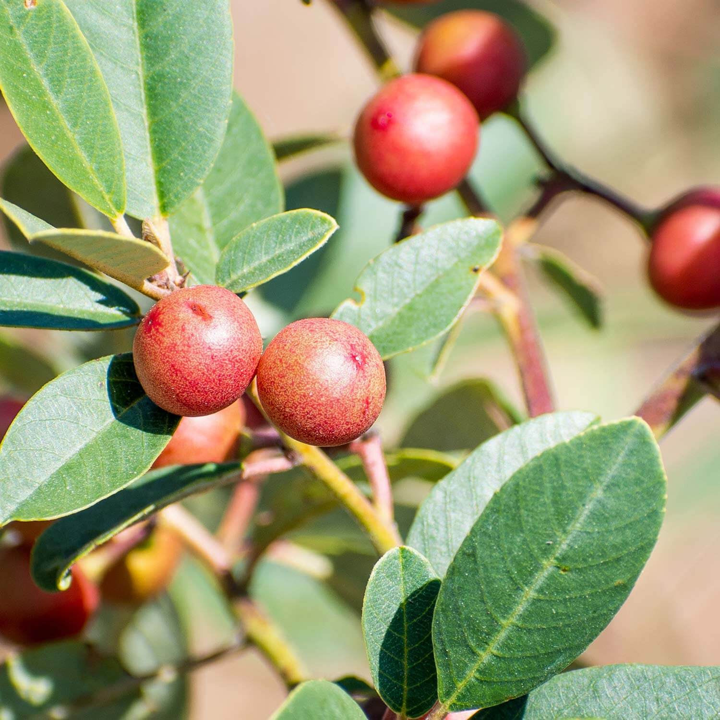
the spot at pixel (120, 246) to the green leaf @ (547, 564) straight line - 44 mm
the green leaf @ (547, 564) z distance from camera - 107 mm
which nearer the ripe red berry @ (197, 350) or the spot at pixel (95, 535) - the ripe red berry @ (197, 350)
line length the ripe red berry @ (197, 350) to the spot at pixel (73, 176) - 21 mm
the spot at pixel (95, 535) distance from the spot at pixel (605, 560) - 53 mm
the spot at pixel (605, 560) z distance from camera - 106 mm
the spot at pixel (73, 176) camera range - 116 mm
